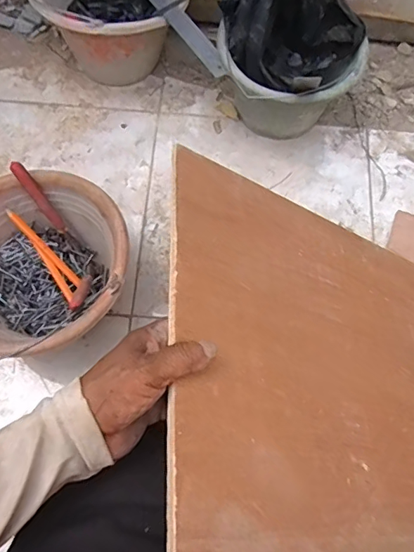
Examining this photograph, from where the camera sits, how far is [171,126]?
2.893ft

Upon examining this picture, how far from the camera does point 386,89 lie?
92.4 centimetres

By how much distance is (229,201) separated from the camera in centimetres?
52.3

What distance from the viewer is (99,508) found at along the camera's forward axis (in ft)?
1.348

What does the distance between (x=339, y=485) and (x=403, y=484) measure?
9.7 centimetres

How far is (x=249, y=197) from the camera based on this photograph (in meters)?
0.550

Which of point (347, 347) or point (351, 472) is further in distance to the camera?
point (347, 347)

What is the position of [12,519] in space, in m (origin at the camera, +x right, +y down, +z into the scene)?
(-0.138, 0.173, 0.349)

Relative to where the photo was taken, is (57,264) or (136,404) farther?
(57,264)

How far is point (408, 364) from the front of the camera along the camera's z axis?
0.589 metres

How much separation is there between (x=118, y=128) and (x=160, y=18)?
8.17 inches

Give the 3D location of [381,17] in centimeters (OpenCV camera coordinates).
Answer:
(34.4, -51.1, 91.0)

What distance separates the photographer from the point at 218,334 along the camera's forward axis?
42.5 centimetres

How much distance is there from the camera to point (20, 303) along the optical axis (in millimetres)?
698

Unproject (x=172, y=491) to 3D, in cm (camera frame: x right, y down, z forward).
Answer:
(-2.4, 15.0, 33.9)

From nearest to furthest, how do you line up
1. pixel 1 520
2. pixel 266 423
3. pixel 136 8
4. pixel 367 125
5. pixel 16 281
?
1. pixel 1 520
2. pixel 266 423
3. pixel 16 281
4. pixel 136 8
5. pixel 367 125

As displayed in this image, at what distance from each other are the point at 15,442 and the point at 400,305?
0.513 meters

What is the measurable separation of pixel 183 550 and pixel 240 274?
0.246 meters

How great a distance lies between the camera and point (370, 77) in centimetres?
93.0

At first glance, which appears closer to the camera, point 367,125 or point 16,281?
point 16,281

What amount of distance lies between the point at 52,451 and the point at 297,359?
0.790 ft

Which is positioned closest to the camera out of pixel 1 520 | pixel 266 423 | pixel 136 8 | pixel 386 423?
pixel 1 520

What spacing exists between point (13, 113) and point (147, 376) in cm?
72.1
